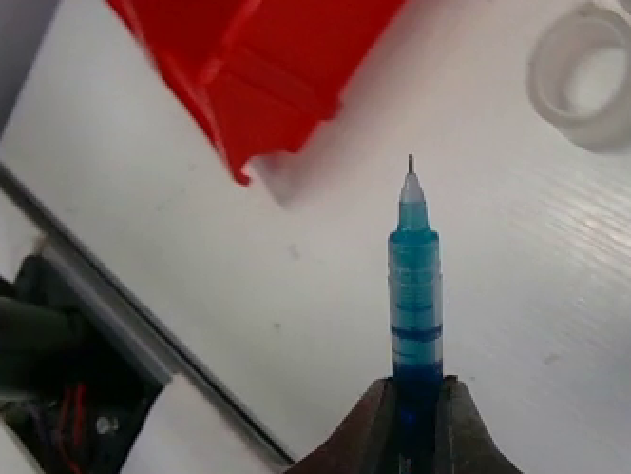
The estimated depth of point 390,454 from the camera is 10.0 cm.
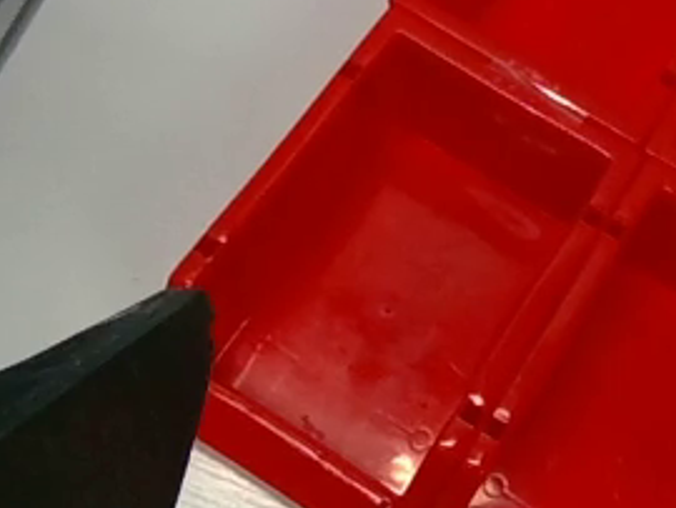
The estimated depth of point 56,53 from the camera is 48.3 cm.
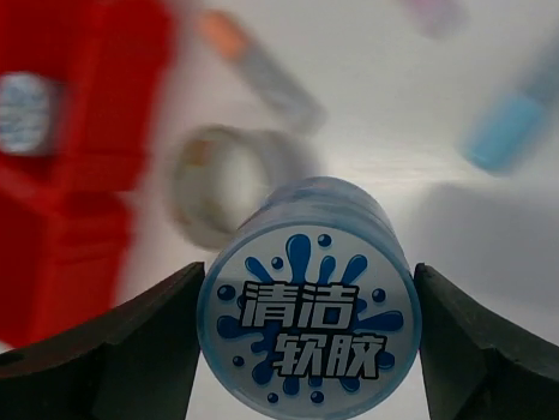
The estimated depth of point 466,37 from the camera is 27.4 cm.
